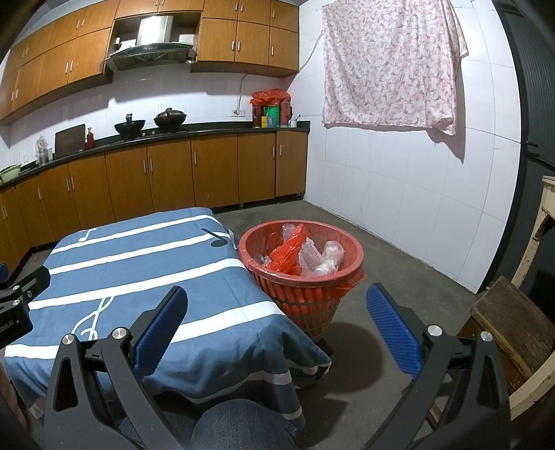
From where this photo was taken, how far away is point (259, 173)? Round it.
Approximately 199 cm.
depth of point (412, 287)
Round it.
Roughly 101 cm from the viewpoint.
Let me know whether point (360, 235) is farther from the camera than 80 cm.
Yes.
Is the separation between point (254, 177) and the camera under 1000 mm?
No.
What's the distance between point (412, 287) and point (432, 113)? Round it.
101 cm
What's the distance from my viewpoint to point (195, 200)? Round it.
Around 179 cm.
